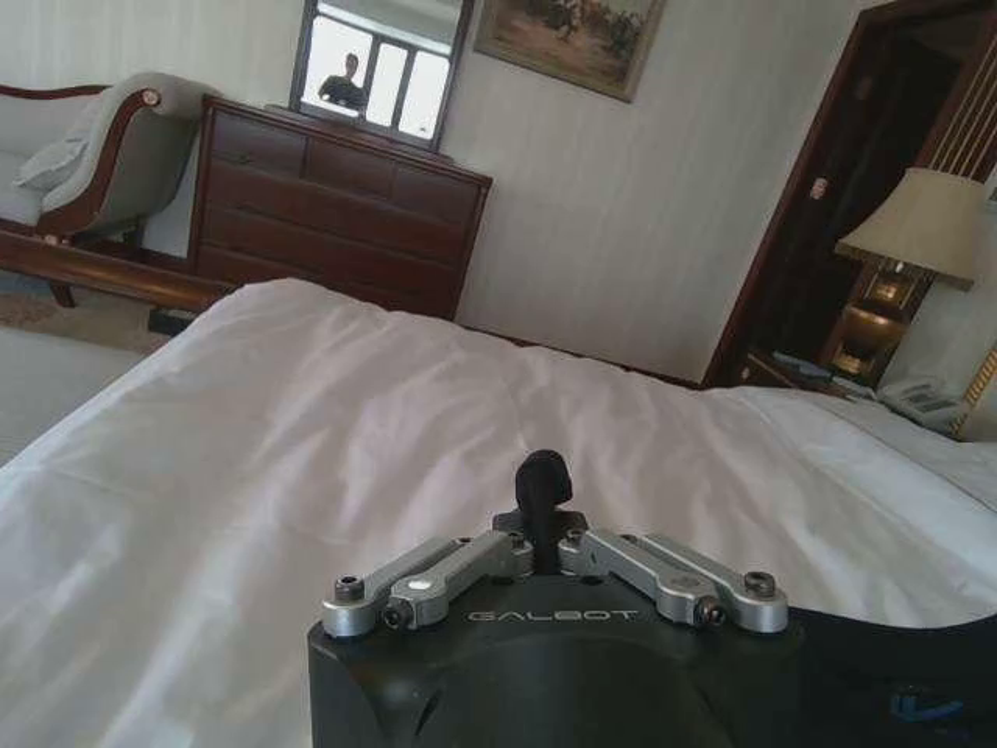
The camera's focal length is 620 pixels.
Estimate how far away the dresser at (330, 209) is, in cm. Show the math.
Real span ≈ 114.7 cm
Endpoints: (196, 186), (476, 234)
Span in pixels = √((476 - 196)² + (234 - 186)²) = 284 px
Depth = focal length · real span / span in pixels = 620 · 114.7 / 284 = 250.4 cm
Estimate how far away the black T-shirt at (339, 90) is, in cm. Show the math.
Real span ≈ 20.4 cm
Endpoints: (324, 84), (367, 102)
Span in pixels = √((367 - 324)² + (102 - 84)²) = 47 px
Depth = focal length · real span / span in pixels = 620 · 20.4 / 47 = 269.1 cm
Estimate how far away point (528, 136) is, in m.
3.023
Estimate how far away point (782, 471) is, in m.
0.991
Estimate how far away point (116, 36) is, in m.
2.645
